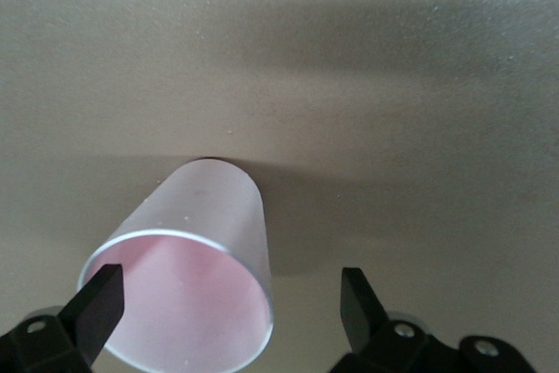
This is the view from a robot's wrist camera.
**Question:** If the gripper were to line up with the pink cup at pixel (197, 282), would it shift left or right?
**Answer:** Left, no doubt.

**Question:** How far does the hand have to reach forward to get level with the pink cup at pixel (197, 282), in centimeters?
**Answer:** Looks like 2.7 cm.

